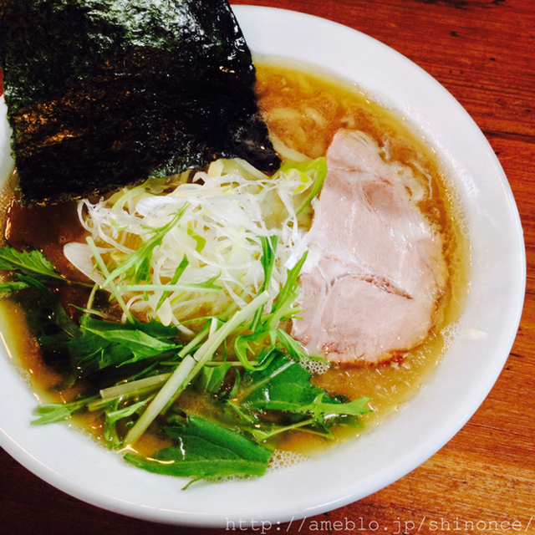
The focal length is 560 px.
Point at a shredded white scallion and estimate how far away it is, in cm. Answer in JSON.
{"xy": [194, 238], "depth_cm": 20.5}
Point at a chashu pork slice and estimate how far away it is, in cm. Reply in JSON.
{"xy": [368, 259], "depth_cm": 22.2}
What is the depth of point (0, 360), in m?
0.203
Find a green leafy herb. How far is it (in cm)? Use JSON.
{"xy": [205, 452], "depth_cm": 18.7}
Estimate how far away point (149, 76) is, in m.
0.215
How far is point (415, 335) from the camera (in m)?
0.215
